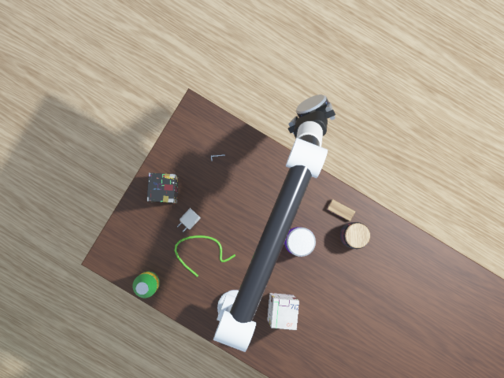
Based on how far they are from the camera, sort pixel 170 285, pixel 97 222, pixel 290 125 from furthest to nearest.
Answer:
pixel 97 222 → pixel 170 285 → pixel 290 125

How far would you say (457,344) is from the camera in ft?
9.459

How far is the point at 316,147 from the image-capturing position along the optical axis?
8.140ft

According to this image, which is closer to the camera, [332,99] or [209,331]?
[209,331]

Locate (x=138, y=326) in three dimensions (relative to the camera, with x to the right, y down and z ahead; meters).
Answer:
(-0.374, 0.455, 3.603)

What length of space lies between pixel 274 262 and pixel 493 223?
55.73 inches

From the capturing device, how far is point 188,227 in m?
2.852

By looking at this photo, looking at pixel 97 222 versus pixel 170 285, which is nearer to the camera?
pixel 170 285

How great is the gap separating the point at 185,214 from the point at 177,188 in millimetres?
71

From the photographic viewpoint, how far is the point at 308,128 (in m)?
2.566

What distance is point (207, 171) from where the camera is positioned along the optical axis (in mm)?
2874

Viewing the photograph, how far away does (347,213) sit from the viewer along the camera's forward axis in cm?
285.6

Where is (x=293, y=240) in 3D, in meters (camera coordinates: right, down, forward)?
(0.105, 0.131, 2.766)

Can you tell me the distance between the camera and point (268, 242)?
244.8cm

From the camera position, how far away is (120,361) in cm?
359.8

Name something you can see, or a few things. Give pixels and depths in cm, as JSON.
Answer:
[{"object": "can", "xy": [300, 242], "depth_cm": 276.7}, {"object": "bottle", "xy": [146, 284], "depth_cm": 263.1}]

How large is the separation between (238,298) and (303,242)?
380 millimetres

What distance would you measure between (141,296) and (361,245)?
57.1 cm
